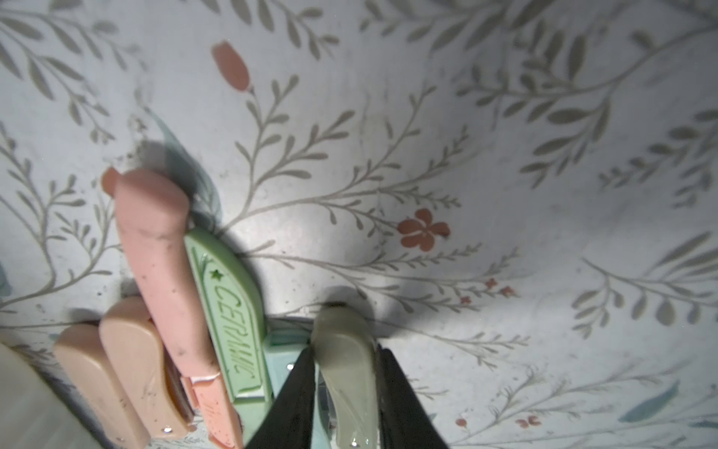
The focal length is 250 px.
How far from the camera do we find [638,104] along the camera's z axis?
5.8cm

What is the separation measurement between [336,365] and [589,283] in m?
0.091

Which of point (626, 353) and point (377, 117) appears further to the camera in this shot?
point (626, 353)

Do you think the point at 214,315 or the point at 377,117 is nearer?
the point at 377,117

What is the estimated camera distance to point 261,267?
0.088 meters

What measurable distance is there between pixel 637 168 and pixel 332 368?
0.354 ft

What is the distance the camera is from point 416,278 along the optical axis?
0.087 meters

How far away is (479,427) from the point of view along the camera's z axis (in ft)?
0.440

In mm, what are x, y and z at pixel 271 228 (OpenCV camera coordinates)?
(-24, 3, 80)

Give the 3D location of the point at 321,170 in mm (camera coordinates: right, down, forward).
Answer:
(-7, -13, 70)

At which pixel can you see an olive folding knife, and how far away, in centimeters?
(337, 326), 8.8 centimeters

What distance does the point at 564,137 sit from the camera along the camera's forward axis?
63mm

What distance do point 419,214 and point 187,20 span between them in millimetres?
71

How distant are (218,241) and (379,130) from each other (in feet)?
0.196

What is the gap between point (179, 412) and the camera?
0.128m

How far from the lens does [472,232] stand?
3.03 inches

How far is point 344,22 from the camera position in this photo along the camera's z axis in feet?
0.176

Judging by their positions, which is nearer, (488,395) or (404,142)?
(404,142)
